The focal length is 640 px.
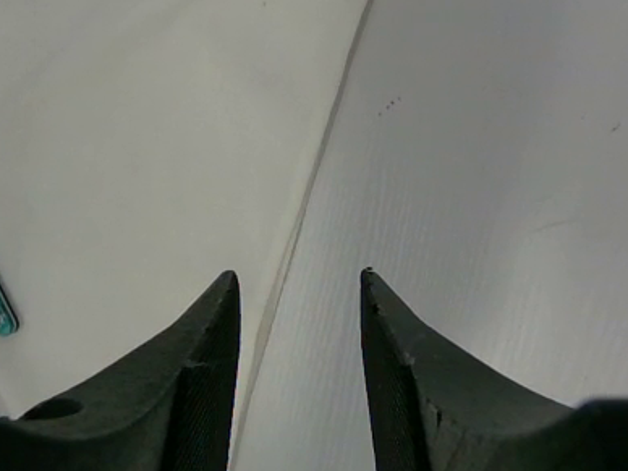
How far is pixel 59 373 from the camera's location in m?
0.379

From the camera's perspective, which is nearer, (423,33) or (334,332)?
(423,33)

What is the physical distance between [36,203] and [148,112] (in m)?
0.089

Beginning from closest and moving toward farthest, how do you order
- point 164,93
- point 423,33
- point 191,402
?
point 191,402 → point 423,33 → point 164,93

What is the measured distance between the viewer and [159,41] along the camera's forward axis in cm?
33.4

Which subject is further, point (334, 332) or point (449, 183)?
point (334, 332)

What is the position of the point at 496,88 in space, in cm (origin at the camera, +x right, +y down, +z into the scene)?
(8.8, -7.1, 30.2)

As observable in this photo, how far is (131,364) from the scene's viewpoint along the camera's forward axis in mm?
95

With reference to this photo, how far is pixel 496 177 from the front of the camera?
0.308 m

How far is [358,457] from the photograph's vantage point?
0.347 m

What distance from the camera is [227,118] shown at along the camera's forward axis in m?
0.332

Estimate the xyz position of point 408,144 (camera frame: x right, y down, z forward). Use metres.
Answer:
(0.047, -0.045, 0.315)

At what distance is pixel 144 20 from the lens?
334mm

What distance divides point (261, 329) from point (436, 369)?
0.259 meters

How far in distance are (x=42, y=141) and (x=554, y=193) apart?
27.8cm

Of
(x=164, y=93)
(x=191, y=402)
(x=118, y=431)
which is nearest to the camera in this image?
(x=118, y=431)

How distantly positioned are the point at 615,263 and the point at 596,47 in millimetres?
102

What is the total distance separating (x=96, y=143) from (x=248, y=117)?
0.091 meters

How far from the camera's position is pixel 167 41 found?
332 millimetres

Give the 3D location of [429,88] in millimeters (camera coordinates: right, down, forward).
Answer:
(57, -73, 308)

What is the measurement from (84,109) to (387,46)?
171mm

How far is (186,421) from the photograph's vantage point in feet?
0.279

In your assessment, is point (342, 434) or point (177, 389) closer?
point (177, 389)
